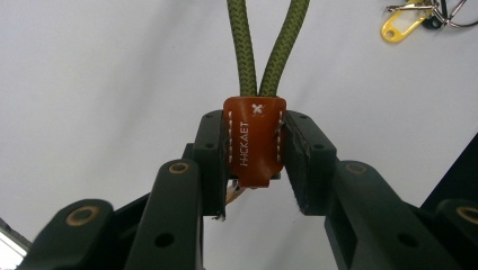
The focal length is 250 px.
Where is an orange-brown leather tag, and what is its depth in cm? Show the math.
Position in the image: (254, 114)
Edge pixels: (254, 97), (254, 187)
Size in pixels = 187 - 97 = 90 px
Physical size ≈ 4.0 cm
Depth = focal length · physical size / size in pixels = 250 · 4.0 / 90 = 11.1 cm
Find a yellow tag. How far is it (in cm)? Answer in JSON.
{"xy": [405, 19], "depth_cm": 21.9}
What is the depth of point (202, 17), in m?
0.227
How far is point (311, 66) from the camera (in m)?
0.226
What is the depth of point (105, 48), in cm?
22.9
